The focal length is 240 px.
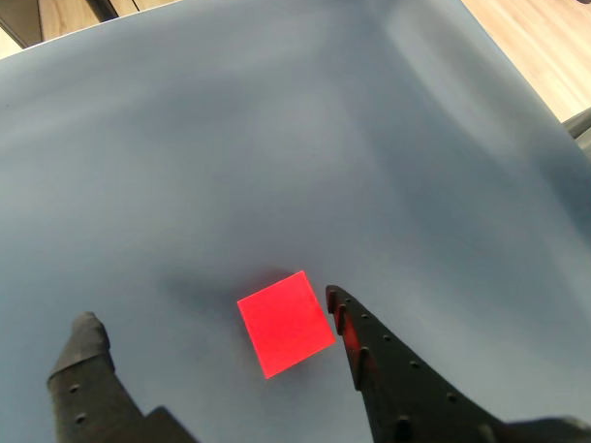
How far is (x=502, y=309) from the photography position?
16.4 centimetres

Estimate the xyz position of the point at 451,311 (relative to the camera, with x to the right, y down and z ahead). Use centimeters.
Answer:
(10.2, 5.9, 16.2)

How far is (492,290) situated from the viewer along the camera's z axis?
6.54 inches

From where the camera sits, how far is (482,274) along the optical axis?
16.8 centimetres

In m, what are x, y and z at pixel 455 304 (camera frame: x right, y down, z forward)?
(0.105, 0.055, 0.163)

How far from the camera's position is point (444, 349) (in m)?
0.157

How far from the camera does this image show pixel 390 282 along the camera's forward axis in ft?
0.534

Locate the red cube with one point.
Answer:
[284, 321]

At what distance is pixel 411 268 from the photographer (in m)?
0.166

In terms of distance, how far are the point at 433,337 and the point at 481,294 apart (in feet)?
0.146

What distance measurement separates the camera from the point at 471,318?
16.2 centimetres

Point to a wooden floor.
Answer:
[539,34]

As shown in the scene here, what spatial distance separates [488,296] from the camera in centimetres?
16.5
